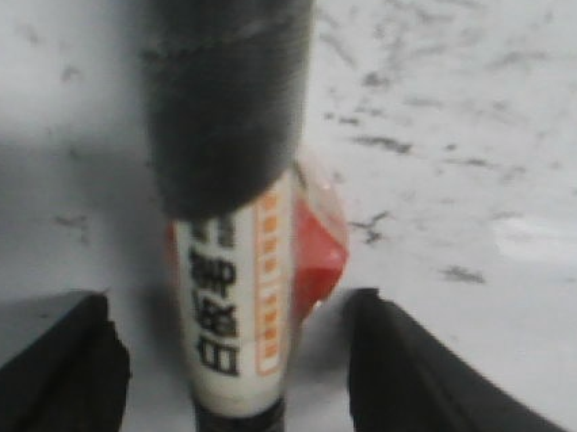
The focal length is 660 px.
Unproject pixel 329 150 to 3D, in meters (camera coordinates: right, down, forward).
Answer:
(0.006, -0.010, 0.101)

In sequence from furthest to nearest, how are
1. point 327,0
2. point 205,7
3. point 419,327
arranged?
point 419,327, point 327,0, point 205,7

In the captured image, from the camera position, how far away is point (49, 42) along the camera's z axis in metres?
0.091

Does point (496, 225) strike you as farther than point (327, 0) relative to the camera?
Yes

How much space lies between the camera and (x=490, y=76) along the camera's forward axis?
0.308ft

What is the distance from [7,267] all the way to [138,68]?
0.159 feet

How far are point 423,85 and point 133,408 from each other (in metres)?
0.092

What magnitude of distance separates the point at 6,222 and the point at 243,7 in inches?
2.66

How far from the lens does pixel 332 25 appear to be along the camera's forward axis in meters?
0.089

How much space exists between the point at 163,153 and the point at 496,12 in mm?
47

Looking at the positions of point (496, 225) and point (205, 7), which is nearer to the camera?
point (205, 7)

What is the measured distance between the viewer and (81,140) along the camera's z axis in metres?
0.101

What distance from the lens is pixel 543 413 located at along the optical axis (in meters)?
0.139

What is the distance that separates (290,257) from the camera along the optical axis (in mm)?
89

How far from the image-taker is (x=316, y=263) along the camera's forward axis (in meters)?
0.098

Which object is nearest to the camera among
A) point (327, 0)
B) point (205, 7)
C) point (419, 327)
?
point (205, 7)

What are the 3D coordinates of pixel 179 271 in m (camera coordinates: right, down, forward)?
(-0.014, 0.007, 0.087)

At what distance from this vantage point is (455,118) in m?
0.098

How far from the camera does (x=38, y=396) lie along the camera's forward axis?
0.082 meters

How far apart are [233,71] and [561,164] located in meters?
0.059

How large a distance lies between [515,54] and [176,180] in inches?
1.94

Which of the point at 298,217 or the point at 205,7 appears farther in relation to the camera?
the point at 298,217

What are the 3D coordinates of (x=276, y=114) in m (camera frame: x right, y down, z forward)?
(-0.001, -0.011, 0.073)
